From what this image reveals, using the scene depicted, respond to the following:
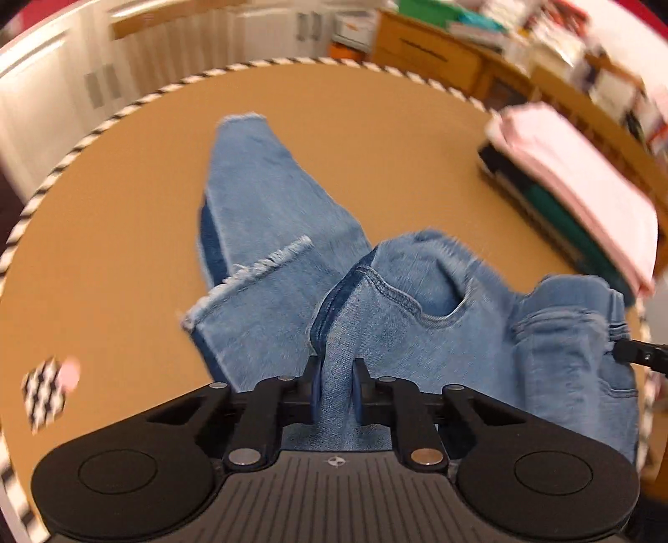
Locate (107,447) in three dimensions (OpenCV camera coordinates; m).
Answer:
(-0.055, 0.038, 0.051)

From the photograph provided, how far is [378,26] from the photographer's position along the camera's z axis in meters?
0.85

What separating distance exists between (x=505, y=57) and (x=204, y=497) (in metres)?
1.07

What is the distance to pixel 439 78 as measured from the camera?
0.85 m

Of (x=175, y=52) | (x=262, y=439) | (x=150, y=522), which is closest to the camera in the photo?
(x=150, y=522)

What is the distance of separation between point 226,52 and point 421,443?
1156 millimetres

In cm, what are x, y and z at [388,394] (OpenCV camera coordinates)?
(1.6, 3.4, 9.6)

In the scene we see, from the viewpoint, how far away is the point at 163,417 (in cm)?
7.3

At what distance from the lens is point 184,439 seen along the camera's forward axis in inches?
2.43

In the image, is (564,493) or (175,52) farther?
(175,52)

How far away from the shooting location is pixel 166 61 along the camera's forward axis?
25.78 inches

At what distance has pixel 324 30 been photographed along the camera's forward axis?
1.01 metres

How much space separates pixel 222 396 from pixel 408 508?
2.42 inches

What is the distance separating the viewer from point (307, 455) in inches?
2.48

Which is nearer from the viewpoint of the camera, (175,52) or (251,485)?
(251,485)

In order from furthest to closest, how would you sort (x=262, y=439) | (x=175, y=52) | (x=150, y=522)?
1. (x=175, y=52)
2. (x=262, y=439)
3. (x=150, y=522)

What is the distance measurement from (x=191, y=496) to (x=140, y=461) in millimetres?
16

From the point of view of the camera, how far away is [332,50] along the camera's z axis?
3.579 feet

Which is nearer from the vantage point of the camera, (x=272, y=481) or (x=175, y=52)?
(x=272, y=481)

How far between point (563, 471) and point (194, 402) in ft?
0.33

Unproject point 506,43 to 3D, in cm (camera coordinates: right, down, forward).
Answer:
(48.1, -70.4, 59.3)

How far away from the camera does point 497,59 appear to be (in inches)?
25.60

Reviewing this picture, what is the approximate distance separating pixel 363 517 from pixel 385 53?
4.207ft
